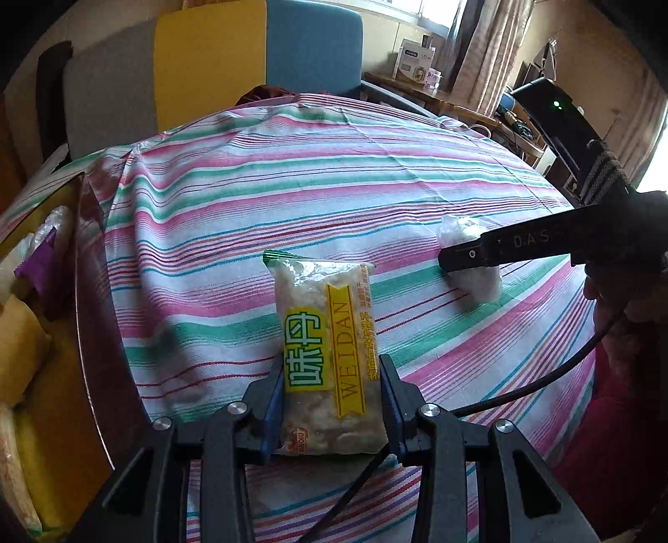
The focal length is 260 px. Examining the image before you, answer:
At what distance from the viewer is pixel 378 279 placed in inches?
6.85

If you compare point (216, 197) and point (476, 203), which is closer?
point (216, 197)

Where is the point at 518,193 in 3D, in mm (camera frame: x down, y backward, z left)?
(-178, -347, -335)

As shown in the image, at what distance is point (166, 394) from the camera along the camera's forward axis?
0.106 m

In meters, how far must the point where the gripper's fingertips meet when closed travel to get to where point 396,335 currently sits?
0.044

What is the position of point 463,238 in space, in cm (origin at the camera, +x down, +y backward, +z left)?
(-4.1, -17.4, -10.0)

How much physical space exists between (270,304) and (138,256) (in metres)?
0.105

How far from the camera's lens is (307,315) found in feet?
0.363

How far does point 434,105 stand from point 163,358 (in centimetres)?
105.4

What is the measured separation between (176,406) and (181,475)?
55mm

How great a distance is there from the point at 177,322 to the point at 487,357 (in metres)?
0.191

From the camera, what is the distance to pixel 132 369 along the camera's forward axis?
0.111 meters

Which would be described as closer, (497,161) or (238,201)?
(238,201)

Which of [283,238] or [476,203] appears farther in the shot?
[476,203]

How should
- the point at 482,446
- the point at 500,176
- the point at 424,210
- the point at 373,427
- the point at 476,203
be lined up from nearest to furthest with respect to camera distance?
the point at 482,446 < the point at 373,427 < the point at 424,210 < the point at 476,203 < the point at 500,176

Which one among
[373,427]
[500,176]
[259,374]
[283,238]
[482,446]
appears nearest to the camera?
[482,446]

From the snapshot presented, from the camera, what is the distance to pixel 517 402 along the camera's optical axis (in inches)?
5.00

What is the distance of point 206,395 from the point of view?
10.3 centimetres

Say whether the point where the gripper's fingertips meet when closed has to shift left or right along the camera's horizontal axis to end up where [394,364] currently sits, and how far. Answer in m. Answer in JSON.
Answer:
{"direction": "right", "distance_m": 0.035}

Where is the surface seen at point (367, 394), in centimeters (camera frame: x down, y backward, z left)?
(4.2, -9.9, -1.5)

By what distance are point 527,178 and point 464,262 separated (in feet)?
1.689

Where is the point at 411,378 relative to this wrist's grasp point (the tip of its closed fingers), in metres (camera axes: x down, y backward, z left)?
(0.013, -0.002, -0.045)

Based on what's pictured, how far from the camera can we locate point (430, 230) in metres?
0.220

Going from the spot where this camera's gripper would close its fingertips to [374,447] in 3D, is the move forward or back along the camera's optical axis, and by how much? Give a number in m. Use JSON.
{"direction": "back", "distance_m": 0.036}

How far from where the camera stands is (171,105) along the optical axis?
0.534 m

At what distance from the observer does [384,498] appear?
0.298ft

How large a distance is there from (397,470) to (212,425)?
0.292ft
